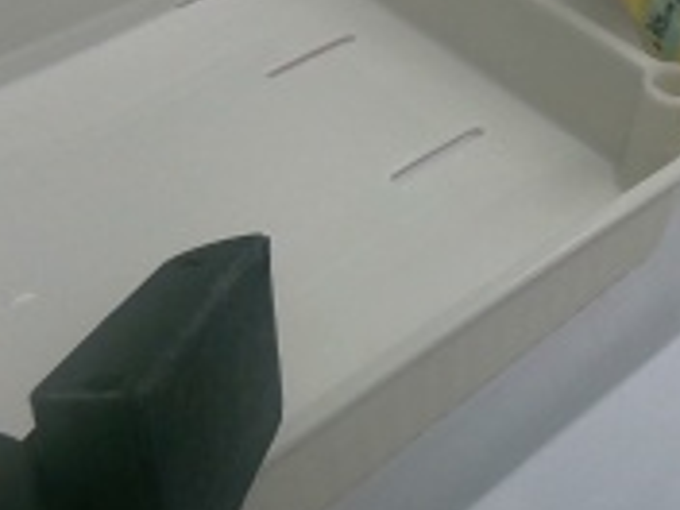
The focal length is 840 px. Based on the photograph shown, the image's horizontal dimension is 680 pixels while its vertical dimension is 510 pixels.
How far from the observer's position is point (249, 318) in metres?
0.102

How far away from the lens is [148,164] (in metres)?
0.266

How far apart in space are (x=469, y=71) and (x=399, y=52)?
0.026 metres

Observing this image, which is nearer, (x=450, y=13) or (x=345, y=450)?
(x=345, y=450)

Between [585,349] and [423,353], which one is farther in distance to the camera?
[585,349]

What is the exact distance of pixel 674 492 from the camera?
0.178 m

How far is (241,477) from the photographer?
3.82 inches

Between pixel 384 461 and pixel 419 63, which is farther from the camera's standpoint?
pixel 419 63

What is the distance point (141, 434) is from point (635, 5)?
0.217 metres

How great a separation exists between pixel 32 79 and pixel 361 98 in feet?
0.349

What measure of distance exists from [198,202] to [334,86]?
62 mm

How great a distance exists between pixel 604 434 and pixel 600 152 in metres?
0.094

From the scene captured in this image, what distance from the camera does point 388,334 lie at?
0.215 metres

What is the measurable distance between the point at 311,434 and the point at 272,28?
7.17 inches

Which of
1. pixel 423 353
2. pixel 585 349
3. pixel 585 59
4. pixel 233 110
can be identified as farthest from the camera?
pixel 233 110

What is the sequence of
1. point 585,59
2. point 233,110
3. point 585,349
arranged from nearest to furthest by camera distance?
point 585,349 → point 585,59 → point 233,110

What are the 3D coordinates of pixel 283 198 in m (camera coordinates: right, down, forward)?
(-0.015, -0.016, 0.251)

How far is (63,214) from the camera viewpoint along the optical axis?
0.837ft

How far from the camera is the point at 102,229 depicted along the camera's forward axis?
0.817 feet

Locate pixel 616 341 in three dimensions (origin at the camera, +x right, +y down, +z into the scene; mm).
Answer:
(71, 22, 206)

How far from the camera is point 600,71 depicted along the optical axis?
0.234m

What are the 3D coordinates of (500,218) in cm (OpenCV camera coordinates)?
(4.6, -1.0, 23.7)

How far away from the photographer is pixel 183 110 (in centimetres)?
28.0
